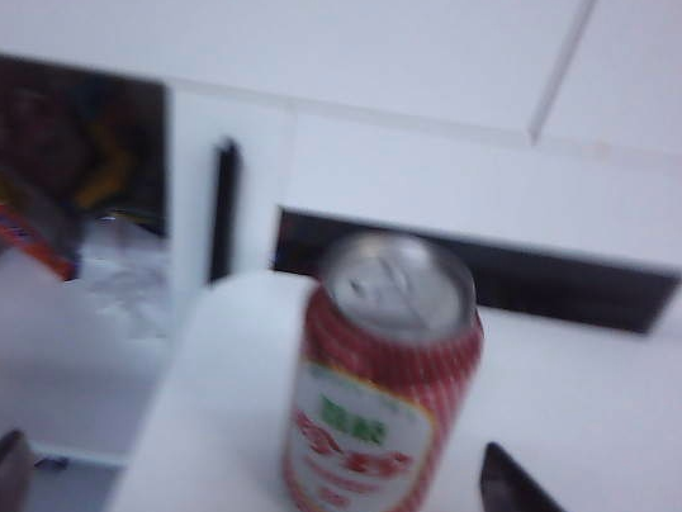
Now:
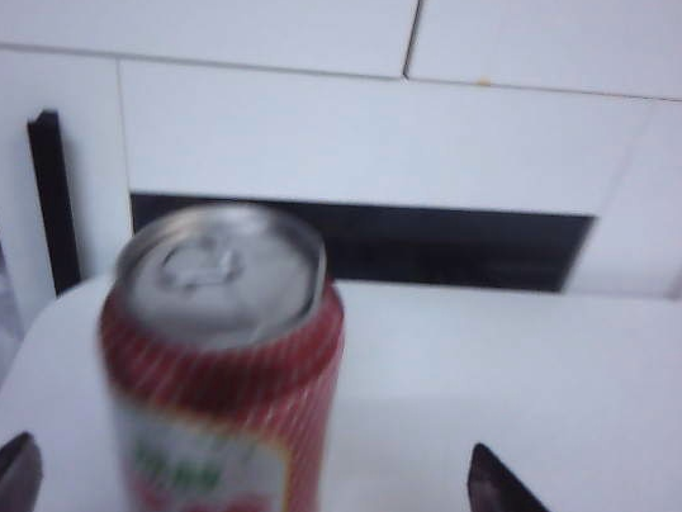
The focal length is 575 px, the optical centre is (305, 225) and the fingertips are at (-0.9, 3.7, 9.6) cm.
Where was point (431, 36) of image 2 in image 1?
[561, 102]
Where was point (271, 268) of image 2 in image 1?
[433, 291]
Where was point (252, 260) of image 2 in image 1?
[419, 283]
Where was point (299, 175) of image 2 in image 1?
[424, 210]
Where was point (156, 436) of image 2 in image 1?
[339, 397]
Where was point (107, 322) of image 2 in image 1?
[312, 309]
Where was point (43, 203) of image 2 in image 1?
[217, 210]
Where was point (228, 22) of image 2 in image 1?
[388, 80]
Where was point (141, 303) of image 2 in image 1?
[340, 299]
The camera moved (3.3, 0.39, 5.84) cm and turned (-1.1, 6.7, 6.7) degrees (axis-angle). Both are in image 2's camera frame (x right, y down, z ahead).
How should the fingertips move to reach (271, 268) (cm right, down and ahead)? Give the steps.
In image 1: (433, 291)
Lens distortion: small
With the camera's turn undone = (433, 291) rotated by (1.1, -6.7, -6.7) degrees = (370, 268)
Parallax in x = 370 - 271 = 99 px
Pixels from centre = 370 - 305 = 65 px
Depth = (focal length × move right - pixels from centre × move ahead) / parallax = (575 × 3.3 - 65 × 5.84) / 99 = (1897.5 - 379.6) / 99 = 1517.9 / 99 = 15.3 cm
Right of the camera = (x - centre x) × depth / focal length = (271 - 305) × 15.3 / 575 = -0.9 cm
Down from the camera = (y - centre y) × depth / focal length = (268 - 225) × 15.3 / 575 = 1.1 cm
From the fingertips = (right, down, depth) - fingertips = (-0.9, 1.1, 15.3) - (-0.9, 3.7, 9.6) = (0.0, -2.6, 5.7) cm
Between the fingers? no
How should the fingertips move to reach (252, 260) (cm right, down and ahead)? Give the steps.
In image 1: (419, 283)
Lens distortion: small
With the camera's turn undone = (419, 283) rotated by (1.1, -6.7, -6.7) degrees = (356, 261)
Parallax in x = 356 - 252 = 104 px
Pixels from centre = 356 - 305 = 51 px
Depth = (focal length × move right - pixels from centre × move ahead) / parallax = (575 × 3.3 - 51 × 5.84) / 104 = (1897.5 - 297.84) / 104 = 1599.66 / 104 = 15.4 cm
Right of the camera = (x - centre x) × depth / focal length = (252 - 305) × 15.4 / 575 = -1.4 cm
Down from the camera = (y - centre y) × depth / focal length = (260 - 225) × 15.4 / 575 = 0.9 cm
From the fingertips = (right, down, depth) - fingertips = (-1.4, 0.9, 15.4) - (-0.9, 3.7, 9.6) = (-0.5, -2.8, 5.8) cm
Between the fingers? no
